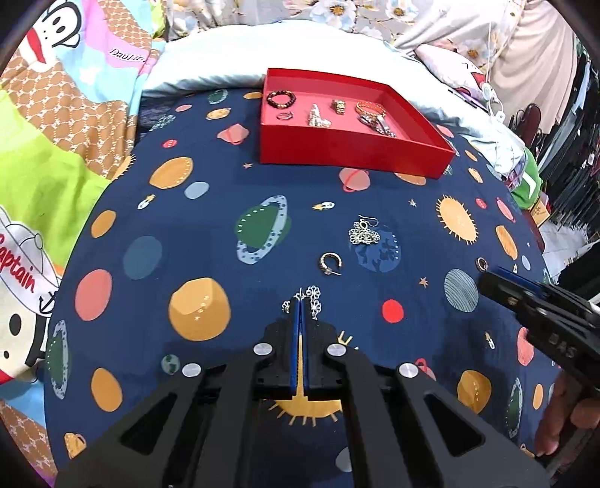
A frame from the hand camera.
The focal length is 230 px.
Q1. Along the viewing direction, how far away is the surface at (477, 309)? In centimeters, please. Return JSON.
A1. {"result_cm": 17.4}

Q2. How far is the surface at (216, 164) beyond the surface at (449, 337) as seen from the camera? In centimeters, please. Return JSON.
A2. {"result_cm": 7.4}

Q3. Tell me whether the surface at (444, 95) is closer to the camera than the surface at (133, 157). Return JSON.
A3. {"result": false}

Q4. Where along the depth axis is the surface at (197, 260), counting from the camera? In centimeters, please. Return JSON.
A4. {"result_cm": 17.0}

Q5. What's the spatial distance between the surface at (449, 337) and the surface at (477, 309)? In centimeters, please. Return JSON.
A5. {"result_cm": 5.3}

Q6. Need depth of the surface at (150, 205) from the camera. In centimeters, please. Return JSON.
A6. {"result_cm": 19.2}

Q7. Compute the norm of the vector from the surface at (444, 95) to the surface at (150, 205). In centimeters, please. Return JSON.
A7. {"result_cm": 82.4}

